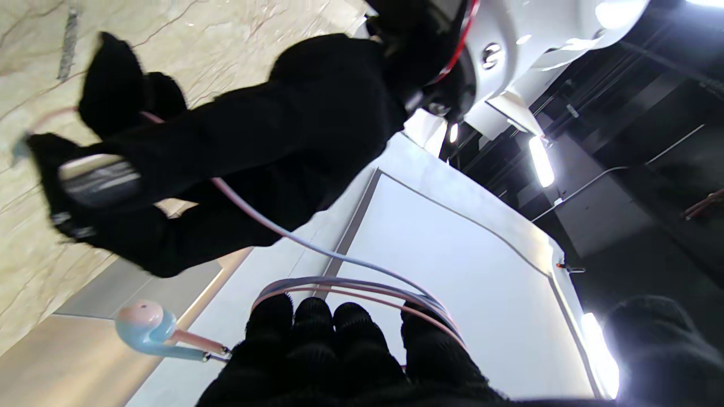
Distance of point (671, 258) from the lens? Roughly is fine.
approximately 227 centimetres
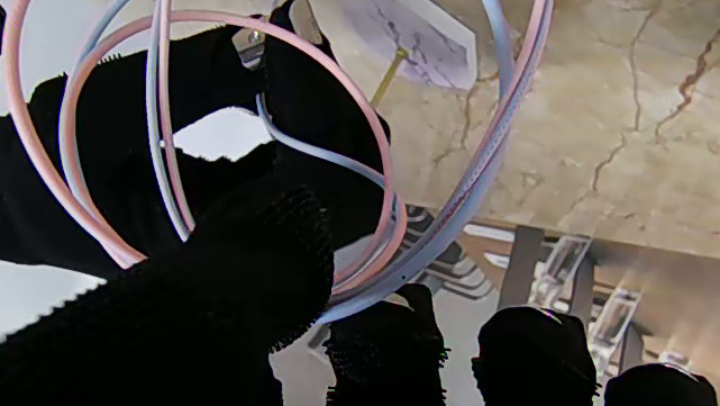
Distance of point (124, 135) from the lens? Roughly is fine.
approximately 21 centimetres
